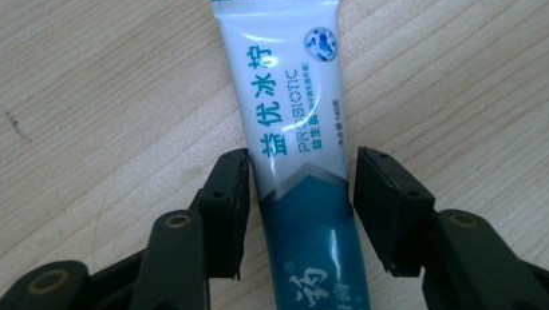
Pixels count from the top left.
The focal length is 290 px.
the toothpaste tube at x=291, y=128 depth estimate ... 8.3 centimetres
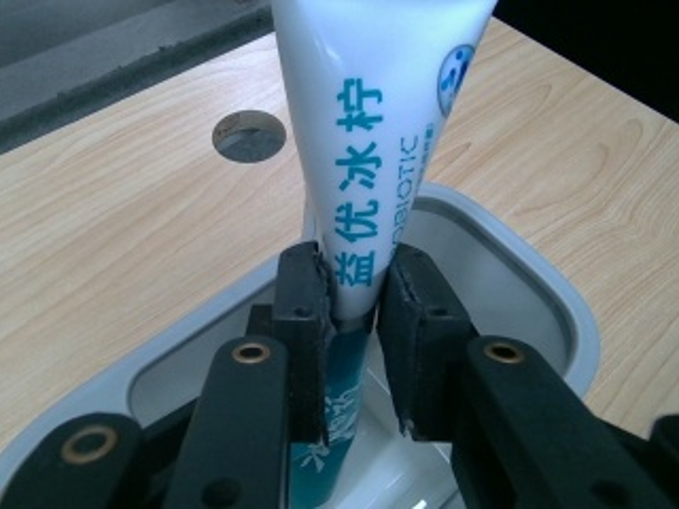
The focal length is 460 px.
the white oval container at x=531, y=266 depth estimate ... 13.4 centimetres
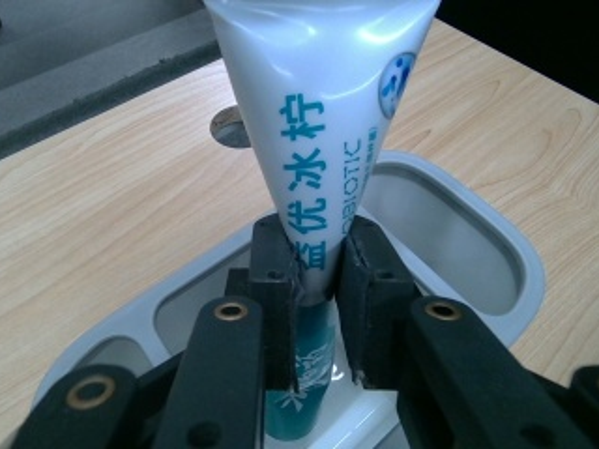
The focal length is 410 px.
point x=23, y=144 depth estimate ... 107.0 centimetres
